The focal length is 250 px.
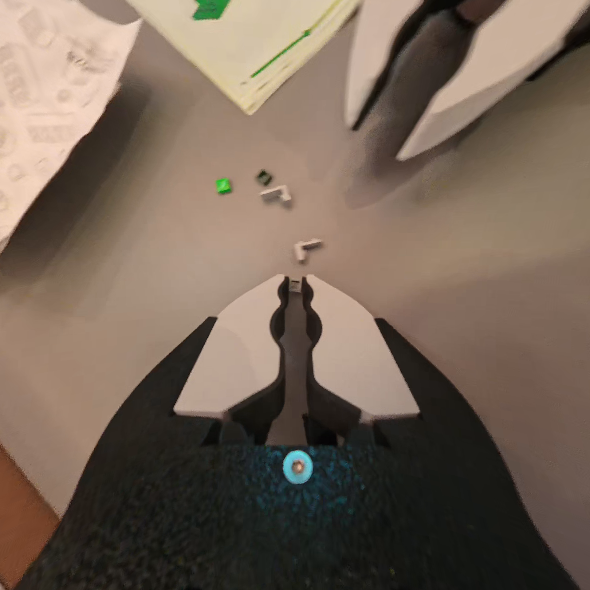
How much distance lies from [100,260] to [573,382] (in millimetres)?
285

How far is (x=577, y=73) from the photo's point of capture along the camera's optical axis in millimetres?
148

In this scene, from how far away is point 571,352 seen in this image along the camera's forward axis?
0.442 feet

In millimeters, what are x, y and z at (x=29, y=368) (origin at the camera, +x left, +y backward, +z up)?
(167, -156, -46)

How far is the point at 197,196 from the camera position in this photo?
159mm

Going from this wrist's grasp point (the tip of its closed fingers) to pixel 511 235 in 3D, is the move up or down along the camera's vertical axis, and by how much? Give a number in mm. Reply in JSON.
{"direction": "up", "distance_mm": 25}

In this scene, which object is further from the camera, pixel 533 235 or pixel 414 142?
pixel 533 235

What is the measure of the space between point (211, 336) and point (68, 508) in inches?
1.94

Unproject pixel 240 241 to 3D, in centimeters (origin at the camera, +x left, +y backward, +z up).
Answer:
(3.4, -15.4, 3.3)

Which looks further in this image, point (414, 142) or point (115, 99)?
point (115, 99)

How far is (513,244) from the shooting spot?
0.467 ft

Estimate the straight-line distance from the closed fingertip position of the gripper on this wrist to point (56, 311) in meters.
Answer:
0.155

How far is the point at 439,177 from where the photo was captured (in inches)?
5.87

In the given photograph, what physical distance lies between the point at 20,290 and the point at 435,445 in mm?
238

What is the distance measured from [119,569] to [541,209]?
21.9 cm

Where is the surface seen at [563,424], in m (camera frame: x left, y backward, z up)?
(-0.143, -0.132, -0.069)

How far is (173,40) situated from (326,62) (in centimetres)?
10.7

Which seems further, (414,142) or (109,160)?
(109,160)

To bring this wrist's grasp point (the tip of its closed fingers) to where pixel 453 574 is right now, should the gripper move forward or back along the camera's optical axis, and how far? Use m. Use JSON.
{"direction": "back", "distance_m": 0.106}

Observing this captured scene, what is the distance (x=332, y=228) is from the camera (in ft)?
0.496

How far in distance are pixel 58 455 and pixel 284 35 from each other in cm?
30.0

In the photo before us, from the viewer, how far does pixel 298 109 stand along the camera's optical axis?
0.524 feet

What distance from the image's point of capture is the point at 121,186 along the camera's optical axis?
0.536ft

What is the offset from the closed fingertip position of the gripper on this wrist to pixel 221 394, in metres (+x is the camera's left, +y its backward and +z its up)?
(0.020, 0.076, -0.036)

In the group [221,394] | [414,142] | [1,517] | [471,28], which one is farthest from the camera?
[471,28]

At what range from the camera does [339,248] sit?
0.491ft

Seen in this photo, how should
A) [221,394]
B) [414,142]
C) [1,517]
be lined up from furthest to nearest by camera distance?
[1,517] → [414,142] → [221,394]
